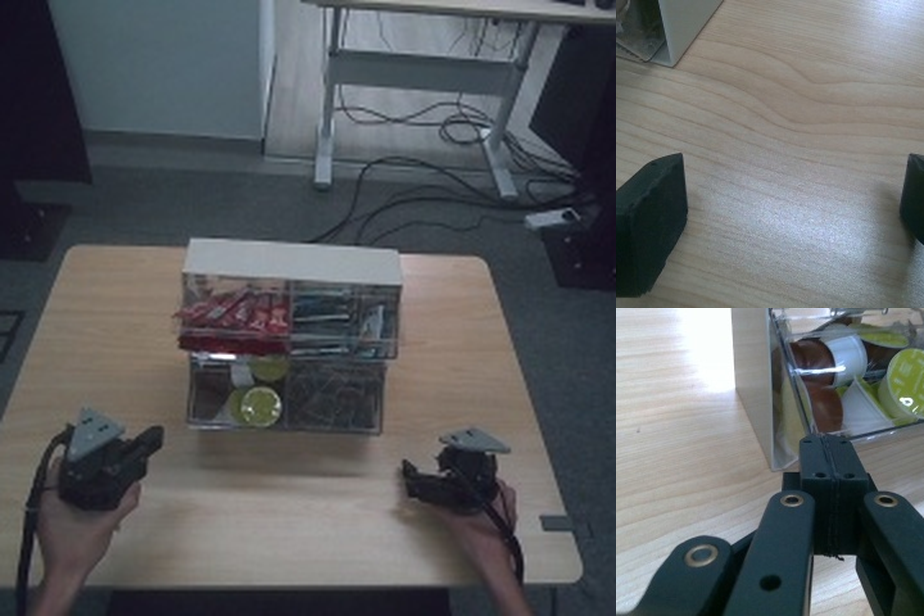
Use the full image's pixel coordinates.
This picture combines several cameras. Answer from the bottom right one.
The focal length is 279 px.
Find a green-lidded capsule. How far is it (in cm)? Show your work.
Location: (916, 384)
Edges: (904, 350), (920, 419)
Apparent span = sqrt((920 - 904)^2 + (419 - 350)^2) = 71 px
Real span: about 5.2 cm
Depth = focal length * real span / apparent span = 279 * 5.2 / 71 = 20.4 cm
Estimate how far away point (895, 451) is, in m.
0.280
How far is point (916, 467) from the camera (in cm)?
27.1
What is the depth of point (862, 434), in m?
0.179
